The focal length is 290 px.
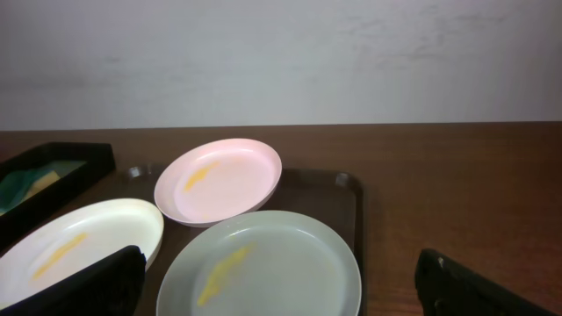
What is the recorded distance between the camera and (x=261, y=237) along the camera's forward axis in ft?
1.09

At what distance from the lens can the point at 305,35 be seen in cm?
53.9

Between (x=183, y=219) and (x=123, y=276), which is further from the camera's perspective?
(x=183, y=219)

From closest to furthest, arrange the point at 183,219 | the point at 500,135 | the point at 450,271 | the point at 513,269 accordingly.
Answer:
the point at 450,271, the point at 513,269, the point at 183,219, the point at 500,135

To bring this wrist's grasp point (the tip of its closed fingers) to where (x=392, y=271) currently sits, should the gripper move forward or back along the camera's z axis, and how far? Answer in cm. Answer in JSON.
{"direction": "forward", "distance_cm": 18.8}

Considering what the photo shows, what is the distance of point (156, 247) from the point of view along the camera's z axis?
1.037ft

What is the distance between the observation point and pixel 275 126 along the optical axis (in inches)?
25.13

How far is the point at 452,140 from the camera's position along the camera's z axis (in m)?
0.50

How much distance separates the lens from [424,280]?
0.09 m

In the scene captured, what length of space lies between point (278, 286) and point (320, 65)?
42.6cm

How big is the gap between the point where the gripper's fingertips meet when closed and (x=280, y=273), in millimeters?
212

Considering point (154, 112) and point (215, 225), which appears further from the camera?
point (154, 112)

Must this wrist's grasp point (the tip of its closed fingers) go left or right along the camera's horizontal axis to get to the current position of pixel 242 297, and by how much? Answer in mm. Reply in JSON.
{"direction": "left", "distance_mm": 34}

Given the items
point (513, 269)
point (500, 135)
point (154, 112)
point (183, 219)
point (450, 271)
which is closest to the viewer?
point (450, 271)

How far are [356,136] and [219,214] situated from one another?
31.3 centimetres

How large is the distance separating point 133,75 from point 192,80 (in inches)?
5.82

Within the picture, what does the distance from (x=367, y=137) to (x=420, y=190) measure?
17.8 centimetres

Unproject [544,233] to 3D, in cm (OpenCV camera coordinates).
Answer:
(28.9, 8.3, 30.6)

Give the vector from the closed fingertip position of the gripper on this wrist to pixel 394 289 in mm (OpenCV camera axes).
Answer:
(110, 90, 171)

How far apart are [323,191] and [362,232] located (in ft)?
0.30

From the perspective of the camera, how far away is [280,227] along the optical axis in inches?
13.25

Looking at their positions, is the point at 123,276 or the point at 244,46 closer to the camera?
the point at 123,276

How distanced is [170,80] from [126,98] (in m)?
0.14

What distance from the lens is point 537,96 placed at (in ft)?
1.67

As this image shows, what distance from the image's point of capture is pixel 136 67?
2.117 feet

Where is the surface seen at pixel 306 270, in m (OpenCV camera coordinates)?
(0.028, 0.115, 0.288)

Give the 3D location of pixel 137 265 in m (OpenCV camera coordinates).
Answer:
(-0.045, 0.035, 0.091)
